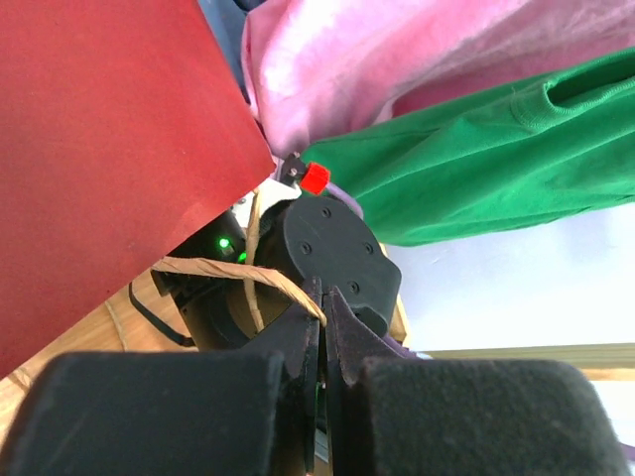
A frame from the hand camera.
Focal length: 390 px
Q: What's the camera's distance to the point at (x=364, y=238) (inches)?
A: 7.2
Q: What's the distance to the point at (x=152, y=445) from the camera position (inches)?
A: 1.2
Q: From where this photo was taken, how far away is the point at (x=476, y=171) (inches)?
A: 14.7
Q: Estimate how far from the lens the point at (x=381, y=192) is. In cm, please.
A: 44.3
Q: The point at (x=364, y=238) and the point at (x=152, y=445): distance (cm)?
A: 15.9
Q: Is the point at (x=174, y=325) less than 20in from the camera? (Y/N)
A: Y
